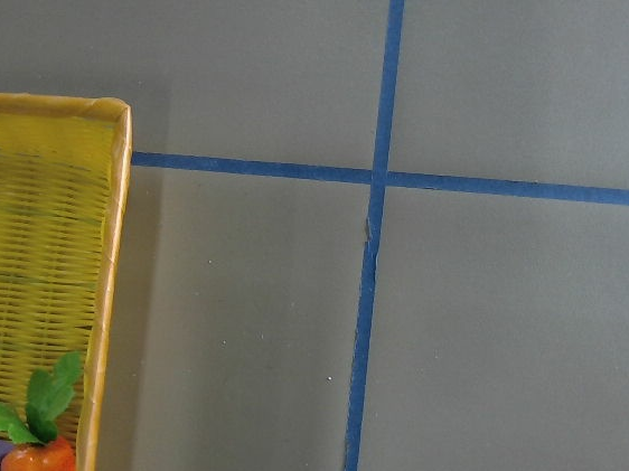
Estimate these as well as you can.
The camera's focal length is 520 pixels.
pixel <140, 131> depth estimate: 0.38 m
pixel <306, 113> z distance from camera: 0.37 m
pixel <15, 239> depth from viewpoint: 0.37 m
pixel <197, 182> distance from lens: 0.37 m
depth to pixel <231, 401>: 0.36 m
camera range to pixel <401, 375>: 0.35 m
pixel <289, 44> camera distance: 0.37 m
